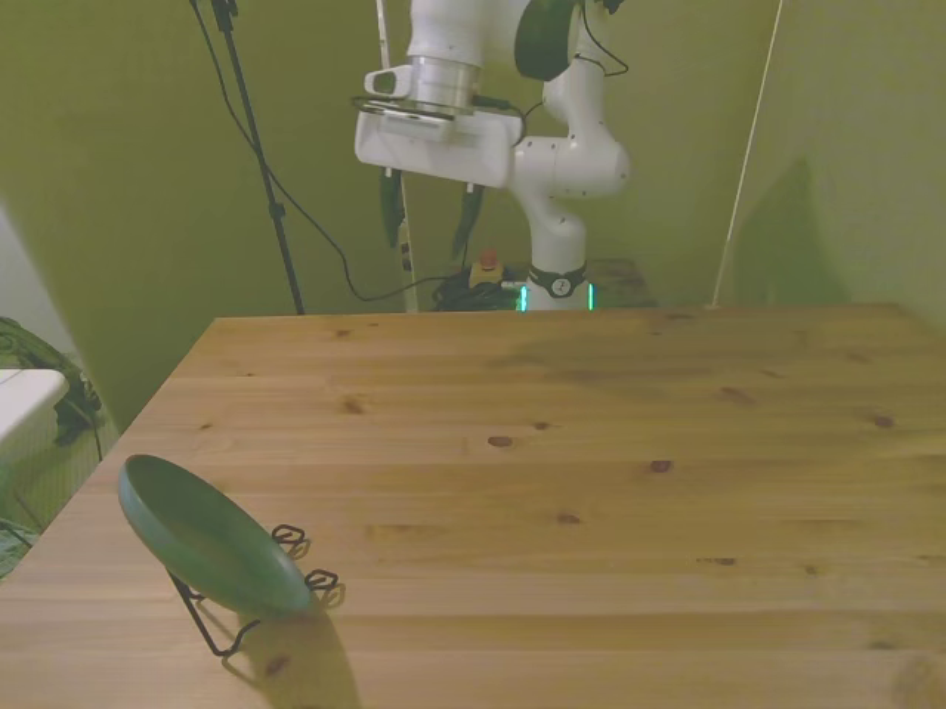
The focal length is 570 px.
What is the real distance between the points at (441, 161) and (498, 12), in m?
0.180
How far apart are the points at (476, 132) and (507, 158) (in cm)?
4.8
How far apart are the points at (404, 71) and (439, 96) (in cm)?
5.2
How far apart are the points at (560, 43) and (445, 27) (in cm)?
14.3
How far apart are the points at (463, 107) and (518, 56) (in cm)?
10.1
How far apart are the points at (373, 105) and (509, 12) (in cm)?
18.9
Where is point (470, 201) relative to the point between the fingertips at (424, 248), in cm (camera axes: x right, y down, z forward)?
6.0, -4.8, -5.3
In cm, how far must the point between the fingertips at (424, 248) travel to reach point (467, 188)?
10.2
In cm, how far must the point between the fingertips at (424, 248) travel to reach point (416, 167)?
10.4
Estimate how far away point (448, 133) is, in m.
0.674
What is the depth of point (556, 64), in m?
0.687
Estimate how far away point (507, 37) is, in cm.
67.1
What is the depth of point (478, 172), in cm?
67.5
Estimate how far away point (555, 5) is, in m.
0.651
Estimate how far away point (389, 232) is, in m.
0.746
